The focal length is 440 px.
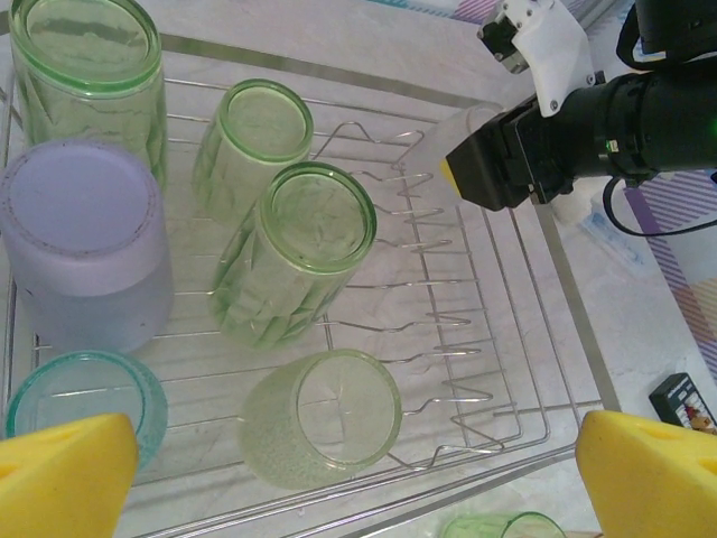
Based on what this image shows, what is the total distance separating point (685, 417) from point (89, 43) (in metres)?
0.65

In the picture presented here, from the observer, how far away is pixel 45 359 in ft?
0.93

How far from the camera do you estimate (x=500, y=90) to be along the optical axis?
0.62 meters

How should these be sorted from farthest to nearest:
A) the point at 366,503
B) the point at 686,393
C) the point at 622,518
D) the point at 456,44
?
1. the point at 456,44
2. the point at 686,393
3. the point at 366,503
4. the point at 622,518

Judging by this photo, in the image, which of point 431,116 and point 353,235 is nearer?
point 353,235

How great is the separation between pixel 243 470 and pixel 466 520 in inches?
7.67

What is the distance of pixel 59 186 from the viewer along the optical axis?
7.01 inches

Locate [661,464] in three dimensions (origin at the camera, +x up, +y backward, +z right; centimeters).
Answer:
(-3.1, -6.9, 4.9)

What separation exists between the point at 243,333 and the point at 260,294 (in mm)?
78

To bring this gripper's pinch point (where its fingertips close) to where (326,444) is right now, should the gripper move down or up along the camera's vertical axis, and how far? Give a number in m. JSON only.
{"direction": "down", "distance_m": 0.044}

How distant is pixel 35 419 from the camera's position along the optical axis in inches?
6.85

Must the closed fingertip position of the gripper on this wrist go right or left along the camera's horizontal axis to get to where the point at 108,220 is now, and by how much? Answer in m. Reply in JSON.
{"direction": "left", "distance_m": 0.102}

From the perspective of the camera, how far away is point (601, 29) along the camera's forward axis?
731 mm

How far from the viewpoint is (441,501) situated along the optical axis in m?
0.36

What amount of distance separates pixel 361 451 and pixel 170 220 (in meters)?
0.24

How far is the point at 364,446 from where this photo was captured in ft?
0.68

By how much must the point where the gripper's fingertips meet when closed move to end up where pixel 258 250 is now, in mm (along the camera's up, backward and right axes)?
(45, -125, -47)

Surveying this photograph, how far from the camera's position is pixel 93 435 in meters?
0.08

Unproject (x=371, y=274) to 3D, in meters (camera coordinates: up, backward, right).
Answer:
(-0.003, -0.415, 0.018)

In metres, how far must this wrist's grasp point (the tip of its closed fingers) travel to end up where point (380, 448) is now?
0.13

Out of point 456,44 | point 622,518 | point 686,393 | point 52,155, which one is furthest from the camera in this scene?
point 456,44

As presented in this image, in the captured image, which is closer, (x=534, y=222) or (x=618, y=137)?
(x=618, y=137)

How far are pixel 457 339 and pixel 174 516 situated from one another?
28.0 centimetres

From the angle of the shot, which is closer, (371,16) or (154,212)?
(154,212)

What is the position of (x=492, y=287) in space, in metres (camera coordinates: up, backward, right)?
(-0.018, -0.476, 0.152)

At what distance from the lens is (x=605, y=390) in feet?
1.61

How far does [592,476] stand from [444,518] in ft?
1.04
